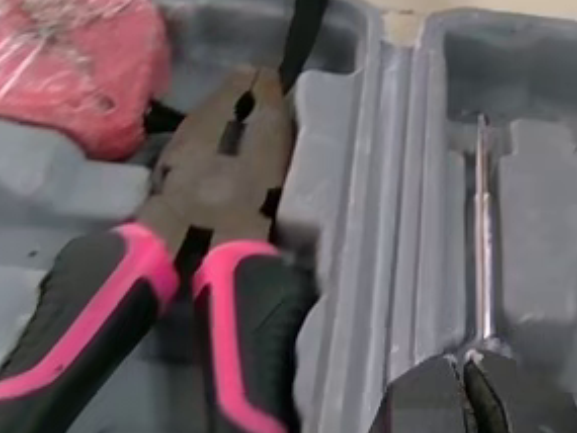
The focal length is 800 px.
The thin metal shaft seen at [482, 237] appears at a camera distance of 0.16 metres.
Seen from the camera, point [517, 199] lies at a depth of 0.17 metres.
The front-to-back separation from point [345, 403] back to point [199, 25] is 0.09 metres.
